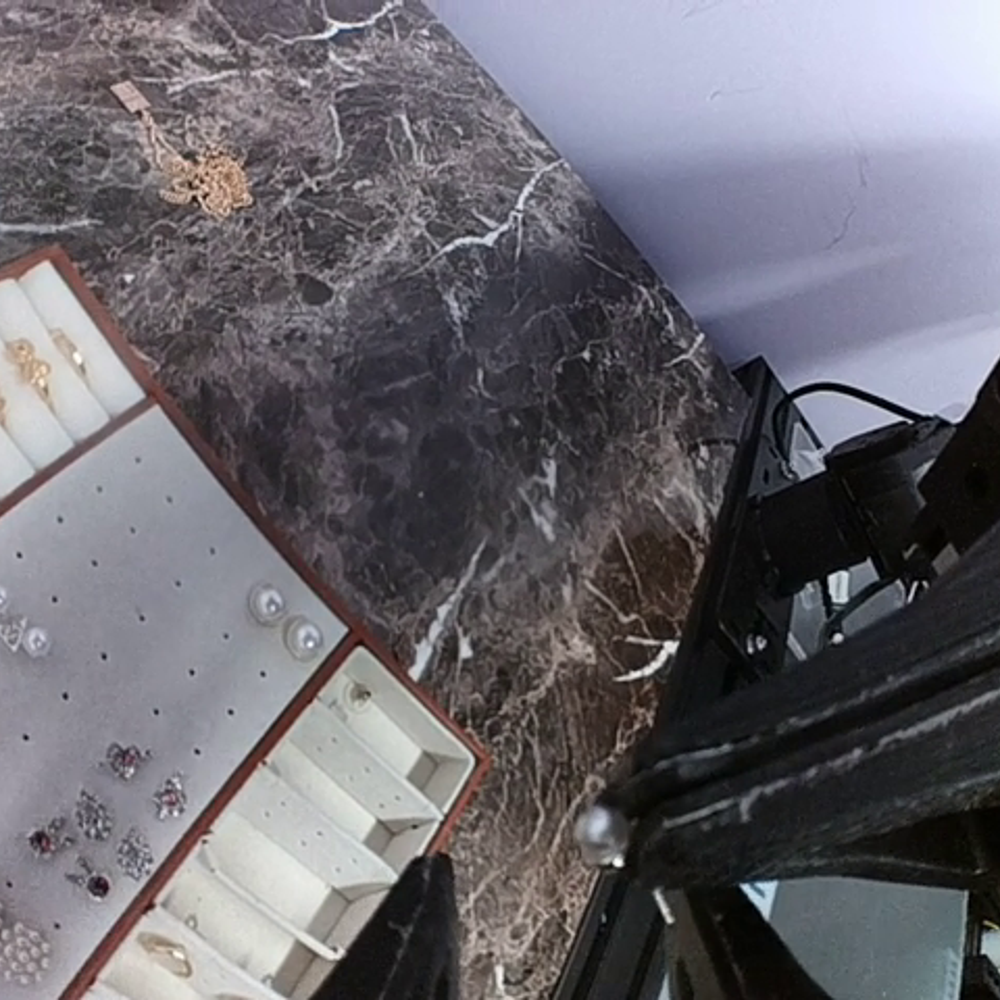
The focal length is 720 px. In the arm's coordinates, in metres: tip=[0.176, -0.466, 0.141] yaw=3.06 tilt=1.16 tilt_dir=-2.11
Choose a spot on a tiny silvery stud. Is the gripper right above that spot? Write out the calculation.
Tiny silvery stud: pixel (265, 598)
Spot straight below the gripper: (564, 882)
Error right in the image ≈ -0.012 m
Error up in the image ≈ 0.071 m
Image right, in the arm's axes = (cos(yaw), sin(yaw)) = (cos(3.06), sin(3.06)) = (-0.997, 0.082)
Image up, in the arm's axes = (-sin(yaw), cos(yaw)) = (-0.082, -0.997)
Move = error right × image right + error up × image up = -0.012 × (-0.997, 0.082) + 0.071 × (-0.082, -0.997) = (0.006, -0.072) m
Target = tip + move = (0.176, -0.466) + (0.006, -0.072) = (0.182, -0.538) m
Distance to move = √(0.006² + (-0.072)²) = 0.072 m
Lined up (within 0.02 m)? 0.072 ≥ 0.02, so no
